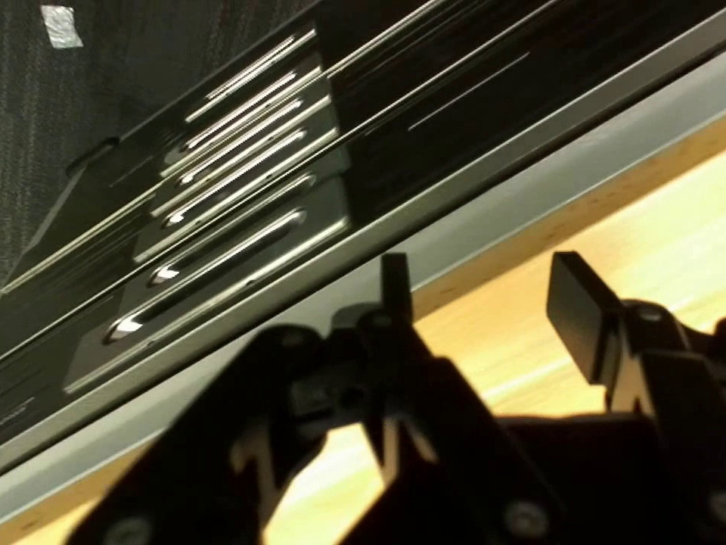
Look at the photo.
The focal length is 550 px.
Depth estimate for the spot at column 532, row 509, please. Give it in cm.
7 centimeters
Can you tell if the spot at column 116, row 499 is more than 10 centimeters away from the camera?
No
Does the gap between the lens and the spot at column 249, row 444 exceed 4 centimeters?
Yes
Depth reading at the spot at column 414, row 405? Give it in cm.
9 centimeters
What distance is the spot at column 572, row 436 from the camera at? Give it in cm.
9 centimeters
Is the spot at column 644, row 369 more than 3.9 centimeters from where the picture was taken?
Yes
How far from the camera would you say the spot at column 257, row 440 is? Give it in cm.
10 centimeters
